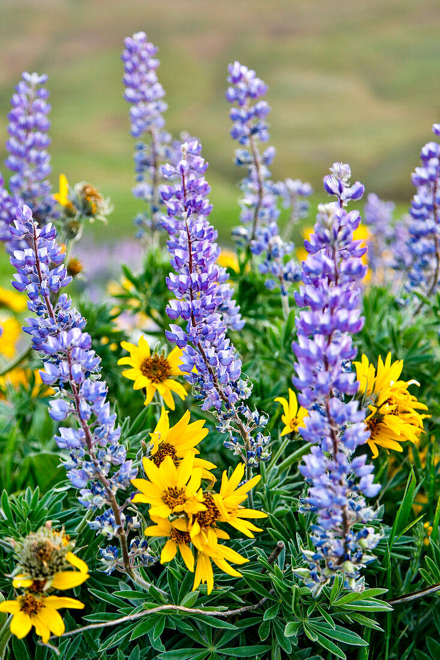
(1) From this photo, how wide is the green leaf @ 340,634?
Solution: around 8 mm
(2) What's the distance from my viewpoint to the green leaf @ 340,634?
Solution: around 501 mm
